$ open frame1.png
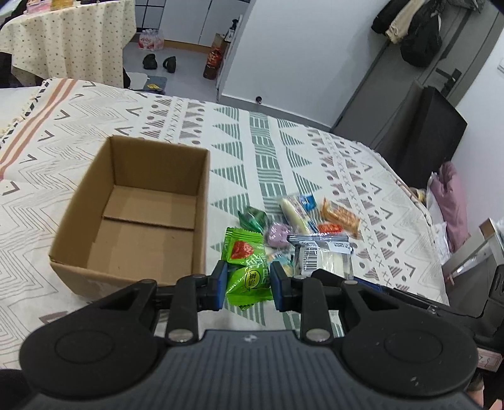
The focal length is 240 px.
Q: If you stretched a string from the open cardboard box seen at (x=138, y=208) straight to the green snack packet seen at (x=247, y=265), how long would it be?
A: Roughly 24.3 centimetres
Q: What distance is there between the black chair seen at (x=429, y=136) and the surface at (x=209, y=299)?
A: Roughly 90.4 centimetres
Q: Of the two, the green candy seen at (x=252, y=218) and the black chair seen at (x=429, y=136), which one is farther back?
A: The black chair
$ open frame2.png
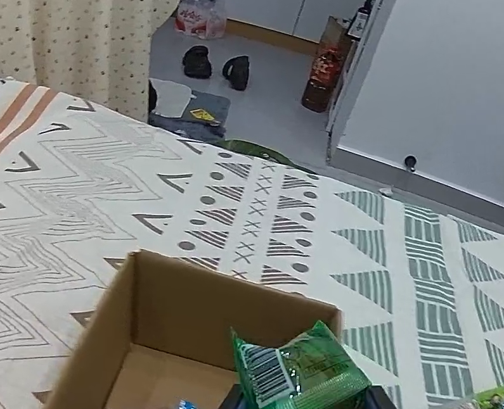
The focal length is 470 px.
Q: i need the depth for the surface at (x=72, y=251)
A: Roughly 44.0 centimetres
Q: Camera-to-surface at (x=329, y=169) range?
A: Roughly 161.0 centimetres
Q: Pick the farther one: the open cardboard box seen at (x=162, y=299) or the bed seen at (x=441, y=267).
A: The bed
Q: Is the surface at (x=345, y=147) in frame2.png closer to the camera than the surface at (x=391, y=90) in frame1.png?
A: No
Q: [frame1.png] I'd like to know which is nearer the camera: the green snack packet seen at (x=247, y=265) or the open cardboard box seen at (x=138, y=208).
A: The green snack packet
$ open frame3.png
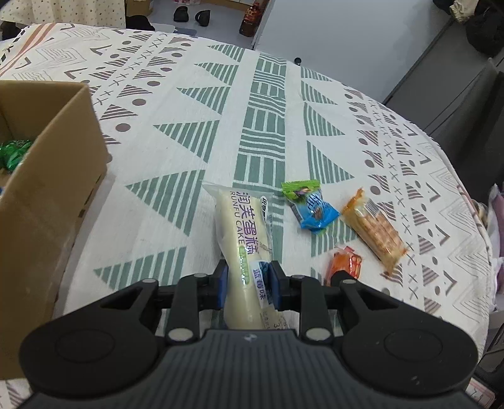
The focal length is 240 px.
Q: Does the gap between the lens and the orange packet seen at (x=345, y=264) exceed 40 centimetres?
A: No
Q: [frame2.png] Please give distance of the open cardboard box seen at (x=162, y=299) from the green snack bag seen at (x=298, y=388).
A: Roughly 21.9 centimetres
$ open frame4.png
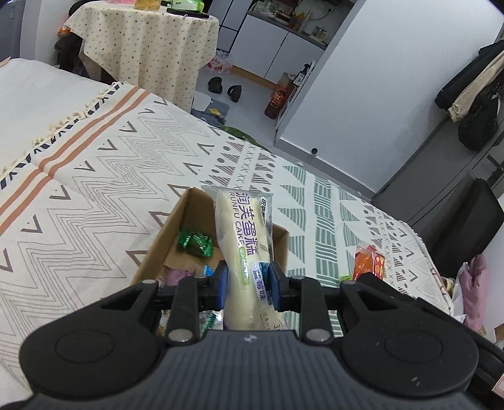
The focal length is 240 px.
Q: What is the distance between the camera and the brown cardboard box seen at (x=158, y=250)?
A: Roughly 24.7 centimetres
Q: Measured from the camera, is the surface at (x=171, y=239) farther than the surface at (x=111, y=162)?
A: No
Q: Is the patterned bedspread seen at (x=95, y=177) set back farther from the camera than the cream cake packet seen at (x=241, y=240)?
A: Yes
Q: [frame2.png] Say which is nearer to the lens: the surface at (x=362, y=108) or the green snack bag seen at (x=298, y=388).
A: The green snack bag seen at (x=298, y=388)
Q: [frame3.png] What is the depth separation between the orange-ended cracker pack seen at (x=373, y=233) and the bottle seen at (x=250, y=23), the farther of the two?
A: Roughly 103.2 centimetres
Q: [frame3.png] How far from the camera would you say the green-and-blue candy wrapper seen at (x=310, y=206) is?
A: Roughly 21.3 centimetres
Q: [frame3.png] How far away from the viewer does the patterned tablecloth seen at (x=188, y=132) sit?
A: Roughly 24.3 centimetres
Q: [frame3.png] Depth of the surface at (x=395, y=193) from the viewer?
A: Roughly 29.9 centimetres
